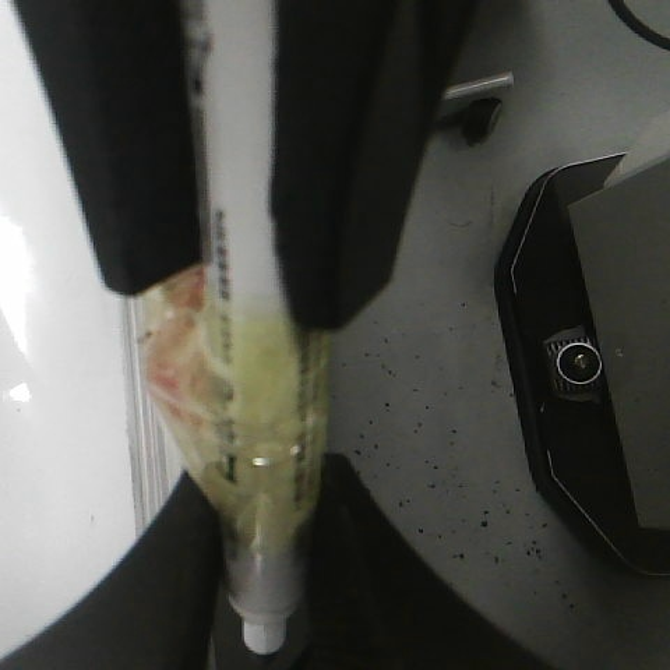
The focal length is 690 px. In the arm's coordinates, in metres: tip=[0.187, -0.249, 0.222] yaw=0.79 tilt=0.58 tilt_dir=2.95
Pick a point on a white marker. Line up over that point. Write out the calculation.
White marker: at (239, 210)
Going straight down, the gripper lands at: (266, 502)
Offset right in the image ≈ 0.009 m (as if seen from straight overhead; perspective puts the point's pixel left of the landing spot)
Offset up in the image ≈ 0.039 m
Image right, in the arm's axes = (cos(yaw), sin(yaw)) = (cos(0.79), sin(0.79)) = (0.704, 0.710)
Image up, in the arm's axes = (-sin(yaw), cos(yaw)) = (-0.710, 0.704)
Move = offset right × image right + offset up × image up = 0.009 × (0.704, 0.710) + 0.039 × (-0.710, 0.704) = (-0.021, 0.034) m
Target = tip + move = (0.187, -0.249) + (-0.021, 0.034) = (0.166, -0.215) m
Distance to move = √((-0.021)² + 0.034²) = 0.040 m
Lined up before the move (within 0.02 m)? 0.040 ≥ 0.02, so no
